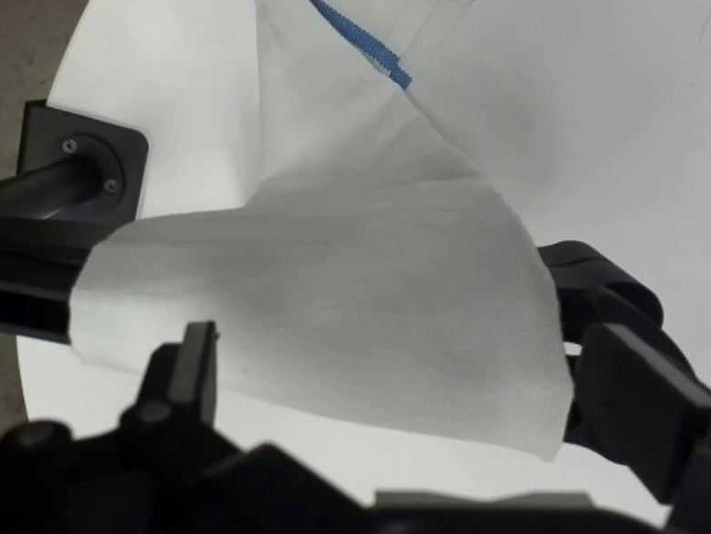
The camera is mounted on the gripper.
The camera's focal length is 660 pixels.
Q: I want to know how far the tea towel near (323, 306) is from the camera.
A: 19.5 centimeters
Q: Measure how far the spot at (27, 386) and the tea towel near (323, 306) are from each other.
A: 39.4 centimeters
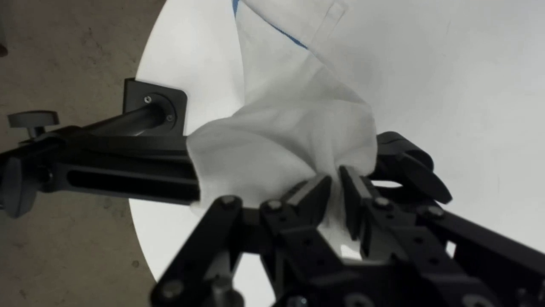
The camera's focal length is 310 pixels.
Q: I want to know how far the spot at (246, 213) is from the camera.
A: 12.5 centimeters
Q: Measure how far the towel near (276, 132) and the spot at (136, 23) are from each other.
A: 114.2 centimeters
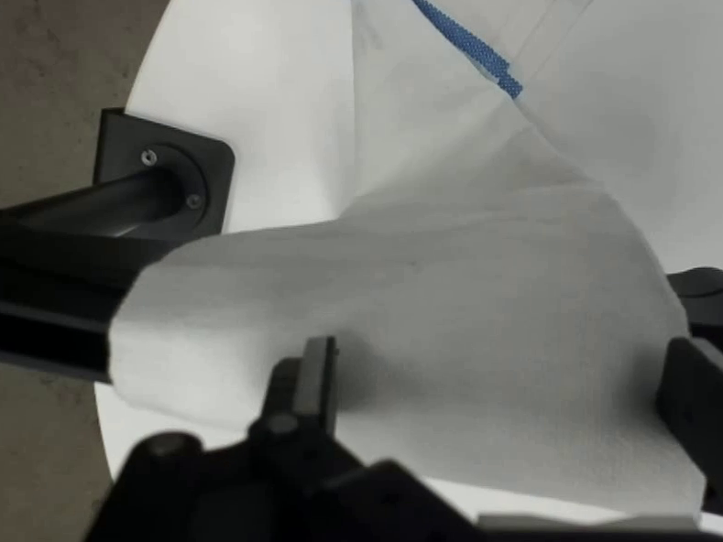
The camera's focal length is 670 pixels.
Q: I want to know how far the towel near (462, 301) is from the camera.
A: 16.9 centimeters
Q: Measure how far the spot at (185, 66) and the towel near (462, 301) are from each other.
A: 30.7 centimeters
